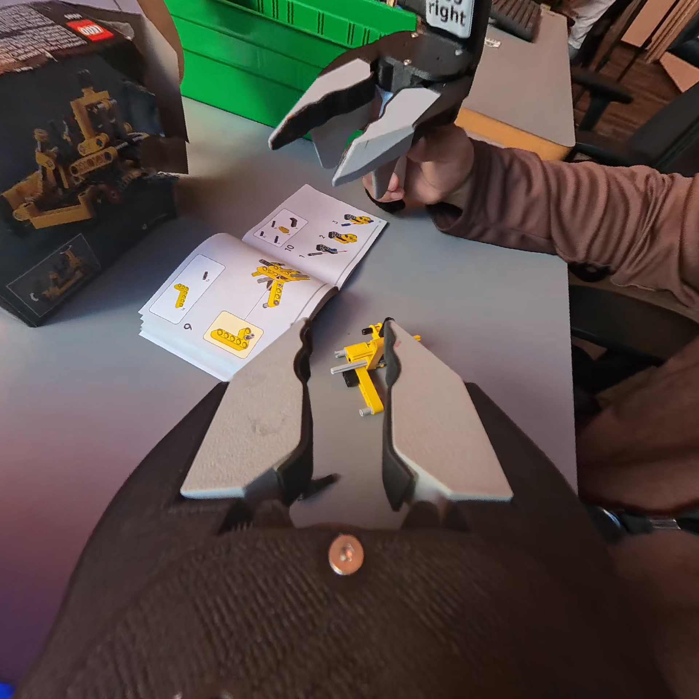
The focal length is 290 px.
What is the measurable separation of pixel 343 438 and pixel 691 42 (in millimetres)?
816

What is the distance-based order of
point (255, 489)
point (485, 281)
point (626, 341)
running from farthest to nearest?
point (626, 341) > point (485, 281) > point (255, 489)

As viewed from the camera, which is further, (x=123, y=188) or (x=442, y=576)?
(x=123, y=188)

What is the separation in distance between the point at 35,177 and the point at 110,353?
0.10 metres

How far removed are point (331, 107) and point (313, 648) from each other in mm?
276

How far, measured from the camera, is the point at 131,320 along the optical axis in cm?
21.1

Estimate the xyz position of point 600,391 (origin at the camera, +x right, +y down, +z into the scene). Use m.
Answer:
(0.413, 0.070, 0.482)

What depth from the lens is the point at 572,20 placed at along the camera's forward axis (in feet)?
6.08

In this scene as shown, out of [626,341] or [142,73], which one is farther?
[626,341]

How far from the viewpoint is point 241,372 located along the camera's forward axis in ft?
0.32

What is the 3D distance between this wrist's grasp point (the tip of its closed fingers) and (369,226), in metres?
0.20

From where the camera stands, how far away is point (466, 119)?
47.9 cm

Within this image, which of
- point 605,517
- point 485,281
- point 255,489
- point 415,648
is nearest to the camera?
point 415,648

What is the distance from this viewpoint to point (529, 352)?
264 millimetres

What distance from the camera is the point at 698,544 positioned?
0.619ft

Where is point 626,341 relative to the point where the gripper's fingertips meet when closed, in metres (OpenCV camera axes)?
(0.338, 0.005, 0.206)

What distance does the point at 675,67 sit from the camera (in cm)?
365.5

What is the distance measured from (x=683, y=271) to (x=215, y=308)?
456 mm

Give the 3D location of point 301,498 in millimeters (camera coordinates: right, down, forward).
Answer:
(-28, 87, 171)

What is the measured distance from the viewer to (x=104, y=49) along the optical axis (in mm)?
159

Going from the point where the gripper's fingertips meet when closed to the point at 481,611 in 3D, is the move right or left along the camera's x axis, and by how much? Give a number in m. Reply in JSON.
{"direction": "right", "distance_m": 0.020}

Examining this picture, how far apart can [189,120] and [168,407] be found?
1.201 feet

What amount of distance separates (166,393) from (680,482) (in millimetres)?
365

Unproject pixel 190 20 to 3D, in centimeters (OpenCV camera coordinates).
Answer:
(-16.9, -35.0, 31.2)

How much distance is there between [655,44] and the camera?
372.5 cm

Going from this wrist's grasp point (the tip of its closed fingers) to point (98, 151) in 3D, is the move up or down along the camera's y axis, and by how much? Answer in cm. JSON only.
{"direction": "up", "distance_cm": 10.7}
